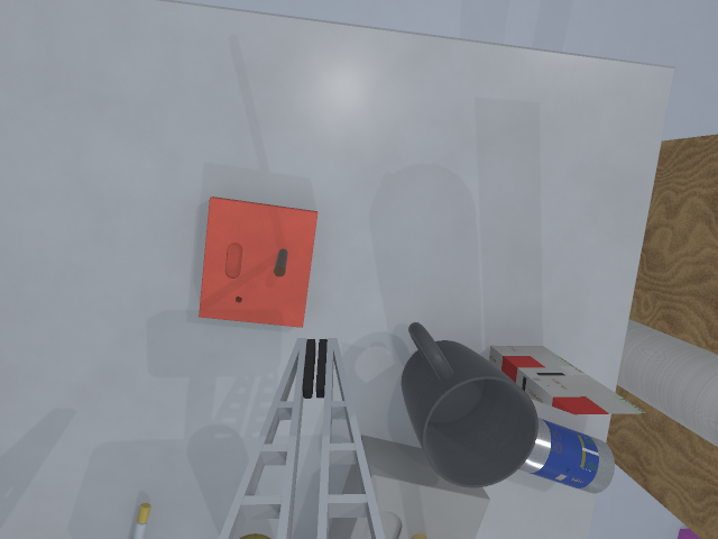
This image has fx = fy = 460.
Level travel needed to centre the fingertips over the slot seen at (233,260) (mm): 48
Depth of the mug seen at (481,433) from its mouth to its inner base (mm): 72
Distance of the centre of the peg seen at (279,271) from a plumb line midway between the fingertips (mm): 15
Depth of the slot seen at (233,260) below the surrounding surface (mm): 4
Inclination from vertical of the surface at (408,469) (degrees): 0
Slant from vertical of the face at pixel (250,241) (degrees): 90
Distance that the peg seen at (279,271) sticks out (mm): 68
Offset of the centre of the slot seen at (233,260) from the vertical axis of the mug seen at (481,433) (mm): 184
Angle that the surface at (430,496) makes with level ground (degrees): 0
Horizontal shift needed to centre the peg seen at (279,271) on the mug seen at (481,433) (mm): 160
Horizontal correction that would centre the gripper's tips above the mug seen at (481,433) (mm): 149
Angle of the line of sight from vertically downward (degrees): 13
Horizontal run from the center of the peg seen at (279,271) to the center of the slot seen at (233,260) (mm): 33
